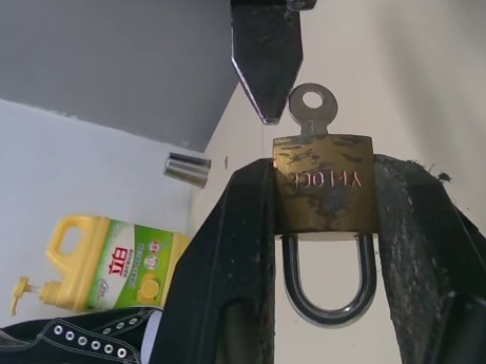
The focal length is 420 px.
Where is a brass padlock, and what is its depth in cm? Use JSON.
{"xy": [325, 178], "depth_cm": 9.0}
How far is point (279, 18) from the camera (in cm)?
11.5
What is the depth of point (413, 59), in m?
0.230
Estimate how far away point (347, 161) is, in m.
0.092
